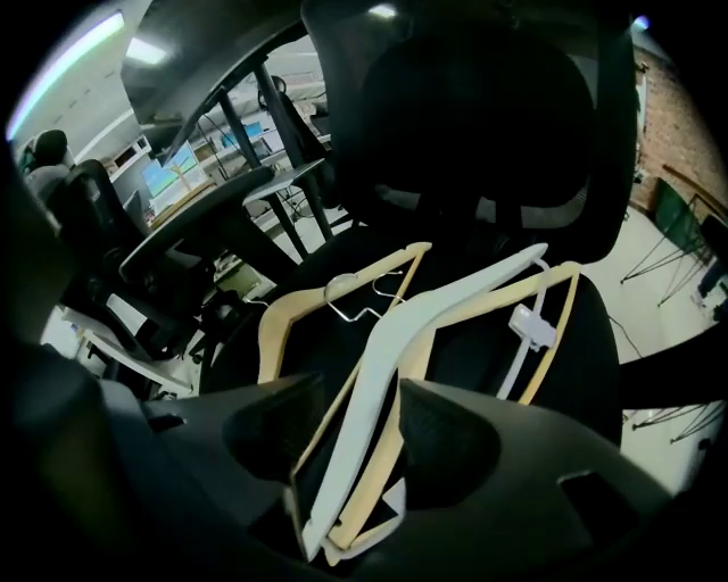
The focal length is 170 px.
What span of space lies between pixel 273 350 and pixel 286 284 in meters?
0.119

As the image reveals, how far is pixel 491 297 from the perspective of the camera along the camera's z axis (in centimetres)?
16.5

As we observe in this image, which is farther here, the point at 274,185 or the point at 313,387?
the point at 274,185

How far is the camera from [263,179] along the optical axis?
20.2 centimetres

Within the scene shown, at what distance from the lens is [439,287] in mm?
222

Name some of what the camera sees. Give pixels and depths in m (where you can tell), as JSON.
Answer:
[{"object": "backrest", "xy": [478, 124]}, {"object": "black chair seat", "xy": [473, 331], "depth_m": 0.160}, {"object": "wooden hanger", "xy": [560, 319]}, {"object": "white hanger", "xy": [381, 363]}]

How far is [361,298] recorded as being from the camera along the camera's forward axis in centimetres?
23.0

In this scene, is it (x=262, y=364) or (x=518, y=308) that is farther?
(x=262, y=364)

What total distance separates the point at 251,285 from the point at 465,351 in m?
1.410

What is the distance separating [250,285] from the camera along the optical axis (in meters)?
1.178

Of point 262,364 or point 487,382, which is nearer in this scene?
point 487,382

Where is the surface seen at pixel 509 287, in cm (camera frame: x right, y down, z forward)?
(16.9, -0.3, 16.5)

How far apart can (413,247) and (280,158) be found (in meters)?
1.676

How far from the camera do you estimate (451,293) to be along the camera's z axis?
172 millimetres

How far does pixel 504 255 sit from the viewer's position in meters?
0.213

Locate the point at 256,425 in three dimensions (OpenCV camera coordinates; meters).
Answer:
(-0.036, 0.046, 0.044)

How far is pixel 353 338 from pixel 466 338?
0.123 meters

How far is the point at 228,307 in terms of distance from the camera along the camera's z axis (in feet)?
2.492
